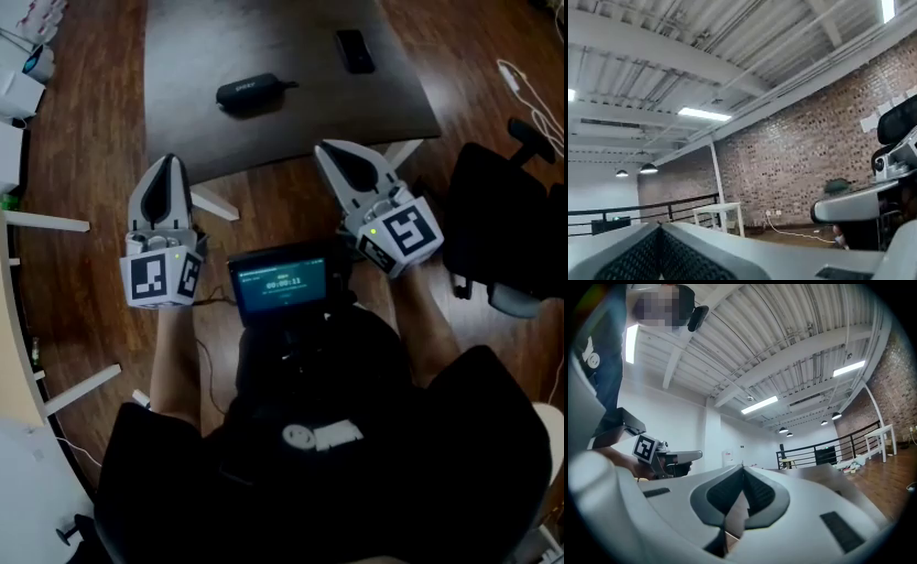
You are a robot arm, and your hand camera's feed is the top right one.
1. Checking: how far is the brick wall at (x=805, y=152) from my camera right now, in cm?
Approximately 366.6 cm
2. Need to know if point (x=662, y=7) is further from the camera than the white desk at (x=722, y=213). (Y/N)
N
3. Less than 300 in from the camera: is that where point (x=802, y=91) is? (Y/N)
Y
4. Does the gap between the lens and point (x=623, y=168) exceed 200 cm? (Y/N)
Y
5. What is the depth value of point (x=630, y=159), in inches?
Approximately 202.6 in
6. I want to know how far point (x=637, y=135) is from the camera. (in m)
Approximately 3.599 m
